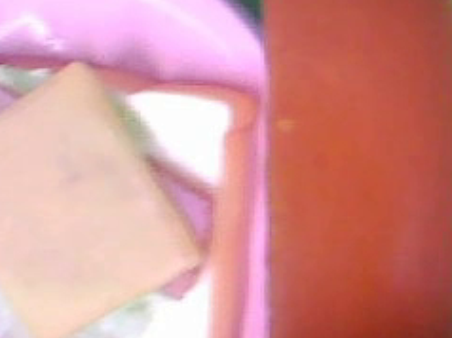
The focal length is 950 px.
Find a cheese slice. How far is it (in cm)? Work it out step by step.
Position in the image: (50, 196)
Edges: (0, 115), (125, 302)
Size in the image = √((125 - 0)² + (302 - 115)²) = 225 px
Physical size ≈ 7.9 cm
Distance = focal length × physical size / size in the image = 950 × 7.9 / 225 = 33.4 cm
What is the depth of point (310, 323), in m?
0.081
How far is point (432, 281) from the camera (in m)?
0.082
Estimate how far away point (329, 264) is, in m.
0.080
